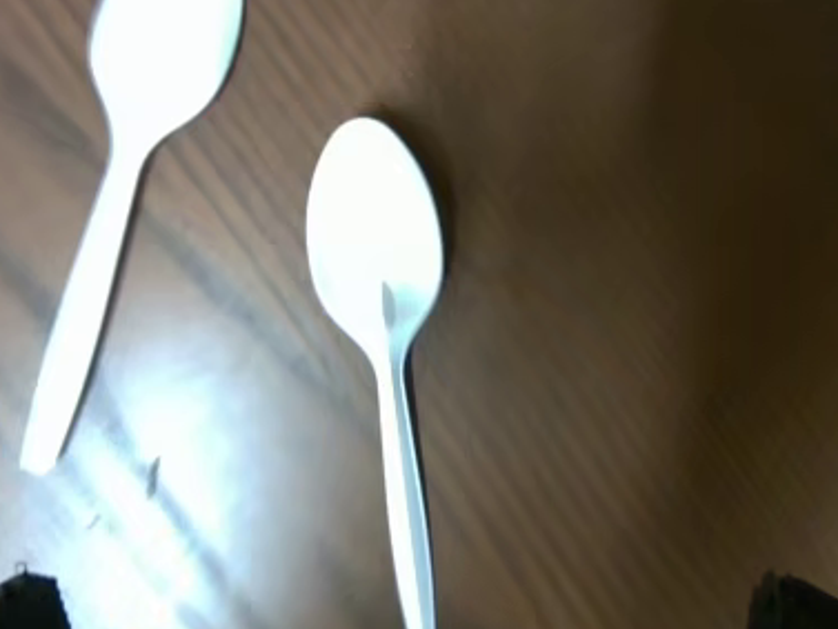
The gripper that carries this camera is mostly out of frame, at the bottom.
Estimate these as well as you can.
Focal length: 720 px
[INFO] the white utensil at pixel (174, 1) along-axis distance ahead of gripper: 15.0 centimetres
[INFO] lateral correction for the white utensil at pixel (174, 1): left
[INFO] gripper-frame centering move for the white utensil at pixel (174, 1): left: 6.1 centimetres; up: 7.5 centimetres
